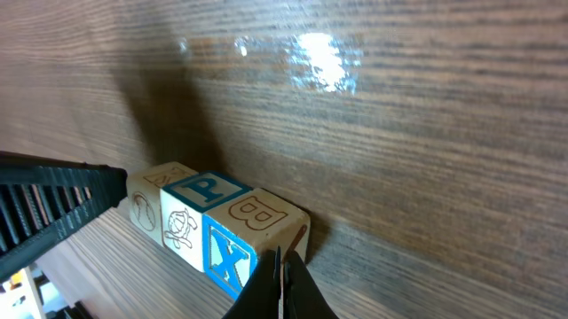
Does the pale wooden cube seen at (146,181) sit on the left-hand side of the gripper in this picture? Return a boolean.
true
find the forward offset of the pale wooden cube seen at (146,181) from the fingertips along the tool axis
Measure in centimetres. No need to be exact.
5 centimetres
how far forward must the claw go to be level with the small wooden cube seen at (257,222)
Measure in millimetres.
13 millimetres
